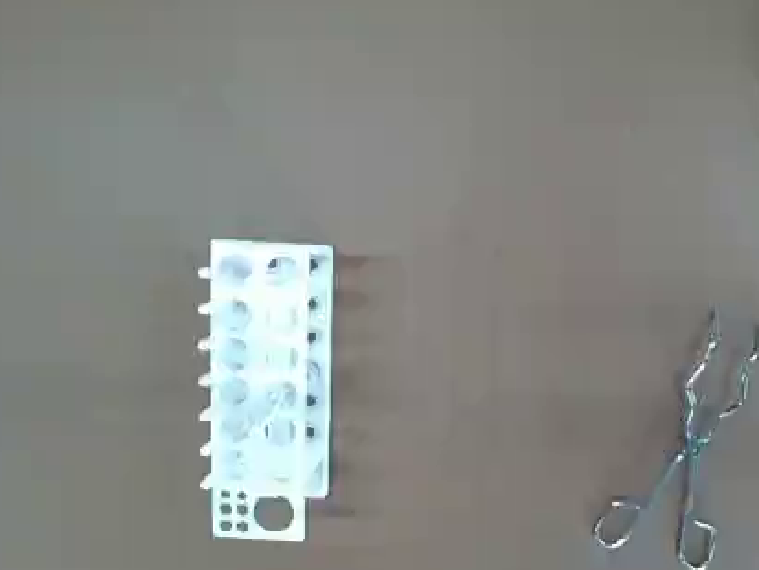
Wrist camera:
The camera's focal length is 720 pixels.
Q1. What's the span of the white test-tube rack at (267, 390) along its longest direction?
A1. 22.2cm

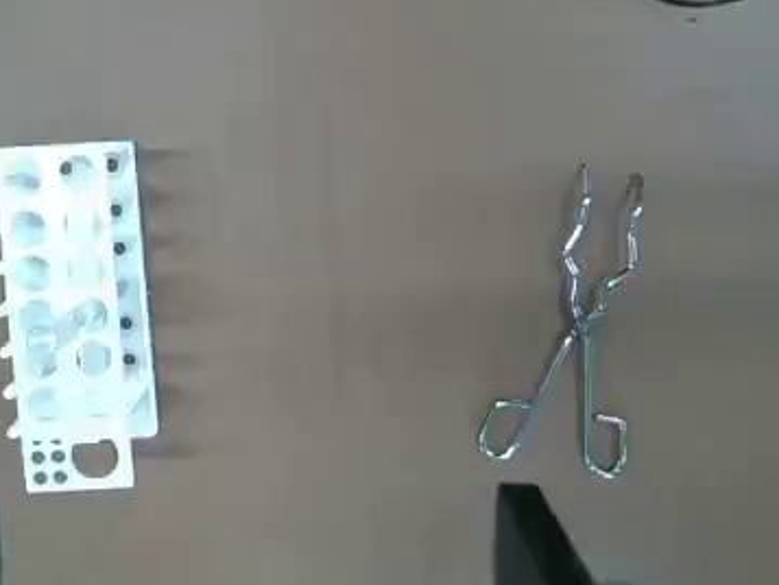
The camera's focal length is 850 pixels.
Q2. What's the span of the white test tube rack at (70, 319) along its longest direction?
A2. 21.9cm

